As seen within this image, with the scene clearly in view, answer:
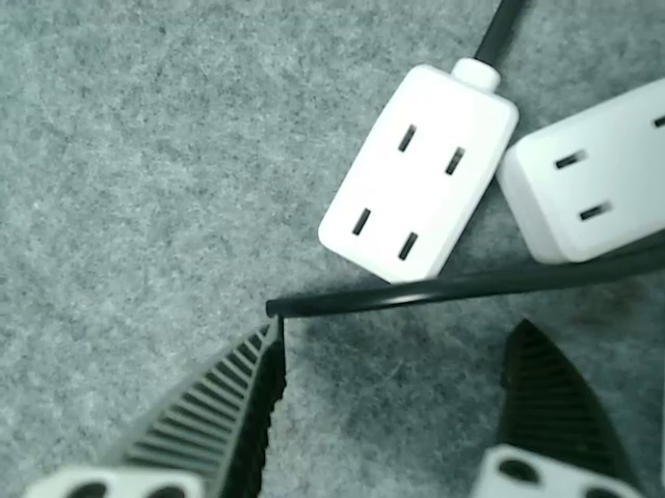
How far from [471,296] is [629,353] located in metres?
0.05

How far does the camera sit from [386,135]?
108mm

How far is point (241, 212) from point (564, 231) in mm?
83

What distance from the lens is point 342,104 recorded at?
130 millimetres

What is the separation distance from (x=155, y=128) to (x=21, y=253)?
59 millimetres

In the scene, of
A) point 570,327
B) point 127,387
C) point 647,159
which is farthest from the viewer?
point 127,387

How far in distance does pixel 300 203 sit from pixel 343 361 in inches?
1.79

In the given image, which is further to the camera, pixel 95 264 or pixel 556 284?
pixel 95 264

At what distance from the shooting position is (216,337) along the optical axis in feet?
0.45

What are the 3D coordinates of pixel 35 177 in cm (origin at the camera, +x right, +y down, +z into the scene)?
(-9.2, -2.2, 14.6)

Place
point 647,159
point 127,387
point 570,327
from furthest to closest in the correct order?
1. point 127,387
2. point 570,327
3. point 647,159

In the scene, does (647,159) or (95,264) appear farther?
(95,264)

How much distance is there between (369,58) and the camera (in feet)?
0.42

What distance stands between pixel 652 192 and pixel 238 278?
102 millimetres

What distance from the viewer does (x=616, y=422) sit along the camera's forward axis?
11.7cm

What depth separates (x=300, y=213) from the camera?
0.13 m

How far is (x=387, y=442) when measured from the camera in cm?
12.7

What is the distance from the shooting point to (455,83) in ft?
0.35

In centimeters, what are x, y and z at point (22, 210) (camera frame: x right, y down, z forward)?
(-9.6, -1.2, 14.7)

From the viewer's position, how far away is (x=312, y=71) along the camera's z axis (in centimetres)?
13.1

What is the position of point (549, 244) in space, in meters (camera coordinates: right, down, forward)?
(0.048, -0.001, 0.103)
